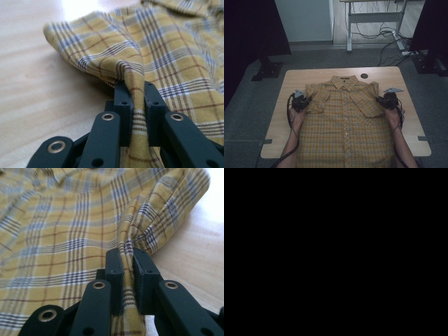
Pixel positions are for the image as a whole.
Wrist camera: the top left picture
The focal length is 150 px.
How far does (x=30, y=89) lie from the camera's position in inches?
5.48

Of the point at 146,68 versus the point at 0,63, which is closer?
the point at 146,68

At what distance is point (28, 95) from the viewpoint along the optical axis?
0.135m

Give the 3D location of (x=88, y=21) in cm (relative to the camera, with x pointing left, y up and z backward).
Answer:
(2.6, 6.8, -16.9)

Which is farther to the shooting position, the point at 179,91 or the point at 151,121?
the point at 179,91

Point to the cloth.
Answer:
(134, 74)

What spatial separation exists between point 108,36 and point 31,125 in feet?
0.330

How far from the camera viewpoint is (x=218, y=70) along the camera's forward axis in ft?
0.474

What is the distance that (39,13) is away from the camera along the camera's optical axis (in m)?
0.221

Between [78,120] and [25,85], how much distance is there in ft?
0.206

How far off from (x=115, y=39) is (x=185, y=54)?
63 mm

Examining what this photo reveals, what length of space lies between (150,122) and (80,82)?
8.5 cm

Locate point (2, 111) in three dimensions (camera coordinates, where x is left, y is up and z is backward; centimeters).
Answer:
(8.8, -2.2, -12.7)

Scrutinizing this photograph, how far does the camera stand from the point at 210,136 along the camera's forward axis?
83 mm

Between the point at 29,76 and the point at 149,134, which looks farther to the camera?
the point at 29,76

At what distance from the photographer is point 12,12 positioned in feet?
0.732

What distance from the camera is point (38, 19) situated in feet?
0.692

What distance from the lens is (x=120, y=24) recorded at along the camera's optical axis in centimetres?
17.3
